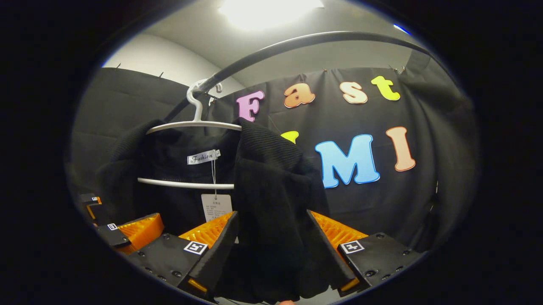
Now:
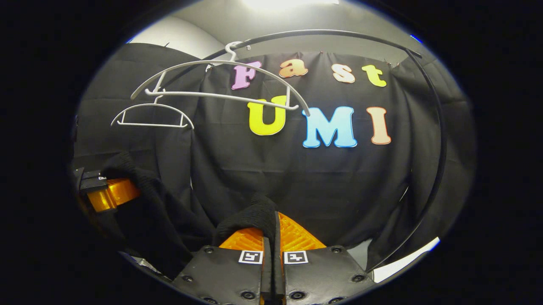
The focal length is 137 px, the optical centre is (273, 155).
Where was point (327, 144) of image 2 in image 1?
[347, 182]
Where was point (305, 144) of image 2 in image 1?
[323, 184]
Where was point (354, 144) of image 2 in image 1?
[377, 177]
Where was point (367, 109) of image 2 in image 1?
[386, 132]
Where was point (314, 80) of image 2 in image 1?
[324, 107]
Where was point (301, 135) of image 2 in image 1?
[317, 175]
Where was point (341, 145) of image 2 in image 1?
[363, 181]
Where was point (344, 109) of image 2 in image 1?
[362, 138]
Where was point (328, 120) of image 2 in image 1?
[345, 154]
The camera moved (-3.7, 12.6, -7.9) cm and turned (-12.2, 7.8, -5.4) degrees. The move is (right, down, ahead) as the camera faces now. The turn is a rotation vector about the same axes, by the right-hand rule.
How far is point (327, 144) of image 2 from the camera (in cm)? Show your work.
In image 1: (347, 182)
Lens distortion: too large to triangulate
Depth by eye: about 79.1 cm
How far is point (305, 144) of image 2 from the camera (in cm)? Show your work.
In image 1: (323, 184)
Lens distortion: too large to triangulate
Depth by eye: about 82.0 cm
